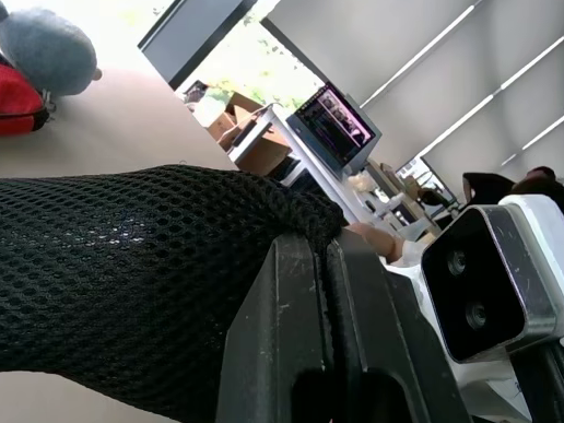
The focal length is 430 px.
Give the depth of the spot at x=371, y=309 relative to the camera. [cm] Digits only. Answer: 6.8
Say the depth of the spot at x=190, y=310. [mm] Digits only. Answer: 97
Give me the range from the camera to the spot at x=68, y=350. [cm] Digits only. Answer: 9.8
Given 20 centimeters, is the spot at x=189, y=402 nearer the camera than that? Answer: yes
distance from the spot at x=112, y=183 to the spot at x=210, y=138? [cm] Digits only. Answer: 53.4
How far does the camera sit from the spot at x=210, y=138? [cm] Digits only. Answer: 64.5
